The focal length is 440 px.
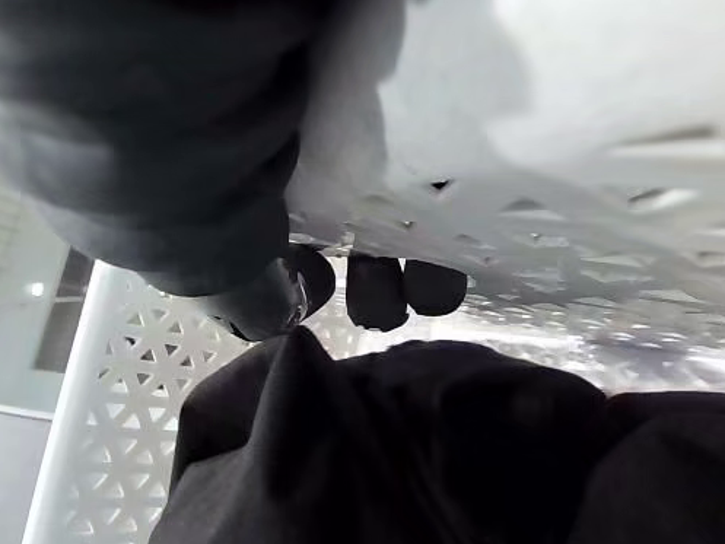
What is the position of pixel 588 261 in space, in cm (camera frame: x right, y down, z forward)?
(4.5, -0.2, 8.5)

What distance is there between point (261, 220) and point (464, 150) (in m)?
0.031

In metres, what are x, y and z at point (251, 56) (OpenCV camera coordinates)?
(-0.012, -0.023, 0.048)

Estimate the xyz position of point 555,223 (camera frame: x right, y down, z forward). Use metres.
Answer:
(0.032, -0.008, 0.073)

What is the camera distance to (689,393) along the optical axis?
137mm

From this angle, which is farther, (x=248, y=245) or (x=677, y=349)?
(x=677, y=349)

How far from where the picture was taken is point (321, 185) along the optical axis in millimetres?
85

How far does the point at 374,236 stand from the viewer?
0.347 ft

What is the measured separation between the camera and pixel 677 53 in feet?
0.119

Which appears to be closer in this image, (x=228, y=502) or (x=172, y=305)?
(x=228, y=502)

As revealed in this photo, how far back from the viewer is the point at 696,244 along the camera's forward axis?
65 millimetres

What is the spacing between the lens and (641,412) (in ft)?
0.443

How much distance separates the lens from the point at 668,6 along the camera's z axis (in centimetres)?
3.3

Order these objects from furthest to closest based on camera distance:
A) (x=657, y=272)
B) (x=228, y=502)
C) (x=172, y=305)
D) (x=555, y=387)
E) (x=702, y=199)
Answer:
(x=172, y=305) → (x=555, y=387) → (x=228, y=502) → (x=657, y=272) → (x=702, y=199)

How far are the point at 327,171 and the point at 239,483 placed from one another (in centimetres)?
7.5

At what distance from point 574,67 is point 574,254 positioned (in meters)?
0.050

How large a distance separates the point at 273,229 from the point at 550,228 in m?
0.047

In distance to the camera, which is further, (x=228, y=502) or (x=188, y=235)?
(x=228, y=502)

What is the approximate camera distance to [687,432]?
12.1 cm

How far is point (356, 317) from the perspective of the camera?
12.1 cm

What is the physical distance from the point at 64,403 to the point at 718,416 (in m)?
0.232

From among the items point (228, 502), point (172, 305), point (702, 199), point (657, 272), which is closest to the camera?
point (702, 199)

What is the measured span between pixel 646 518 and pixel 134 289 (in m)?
0.192
